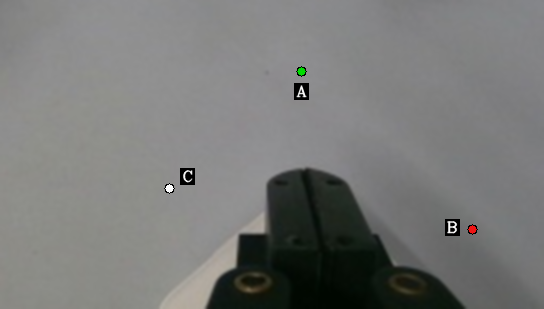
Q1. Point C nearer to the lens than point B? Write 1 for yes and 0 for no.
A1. 0

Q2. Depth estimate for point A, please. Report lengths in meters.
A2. 0.201 m.

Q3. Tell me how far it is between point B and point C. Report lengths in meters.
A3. 0.117 m.

